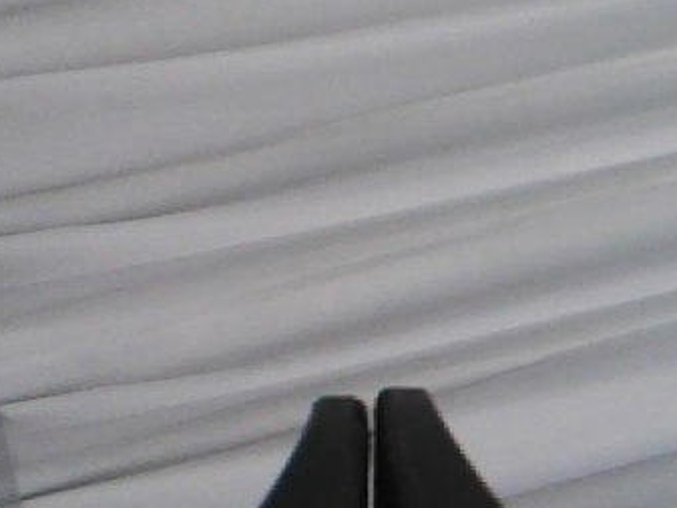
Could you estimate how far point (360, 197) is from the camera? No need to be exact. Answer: 81 cm
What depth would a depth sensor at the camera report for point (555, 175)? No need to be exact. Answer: 84 cm
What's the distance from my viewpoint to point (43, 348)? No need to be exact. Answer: 81 cm
